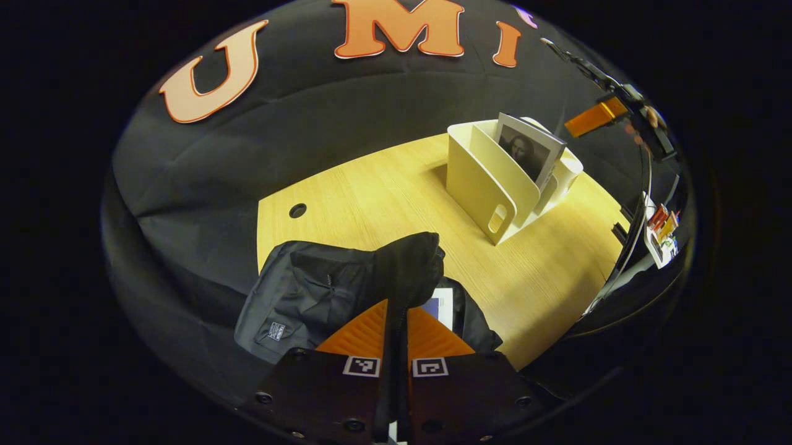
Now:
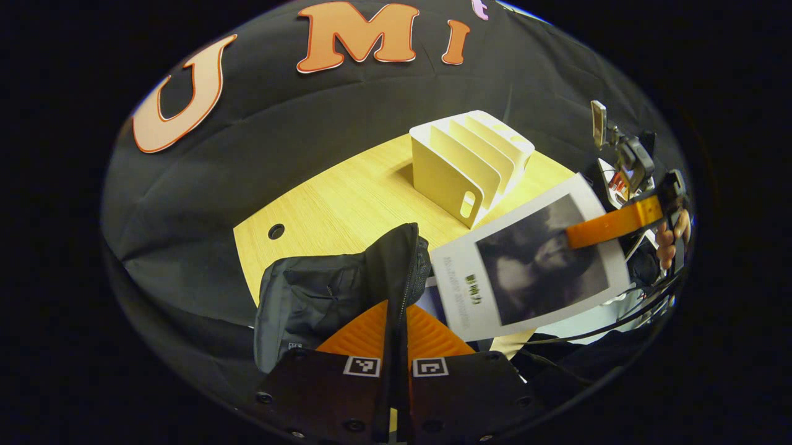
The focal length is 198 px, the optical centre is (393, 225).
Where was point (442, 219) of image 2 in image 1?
[467, 229]
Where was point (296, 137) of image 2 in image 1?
[332, 121]
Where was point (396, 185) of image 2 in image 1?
[427, 183]
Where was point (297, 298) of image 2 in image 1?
[296, 280]
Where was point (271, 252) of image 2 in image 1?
[287, 230]
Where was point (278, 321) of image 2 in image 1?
[270, 299]
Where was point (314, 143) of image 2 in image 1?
[351, 129]
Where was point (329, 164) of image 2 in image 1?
[365, 151]
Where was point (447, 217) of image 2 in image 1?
[473, 227]
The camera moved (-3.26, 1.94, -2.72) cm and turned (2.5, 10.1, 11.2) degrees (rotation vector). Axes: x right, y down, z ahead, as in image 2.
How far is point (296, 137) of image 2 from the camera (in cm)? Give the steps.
Match in image 1: (332, 121)
Lens distortion: too large to triangulate
Depth by eye: about 45.6 cm
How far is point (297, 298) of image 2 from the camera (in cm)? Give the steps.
Match in image 1: (296, 280)
Lens distortion: too large to triangulate
Depth by eye: about 31.2 cm
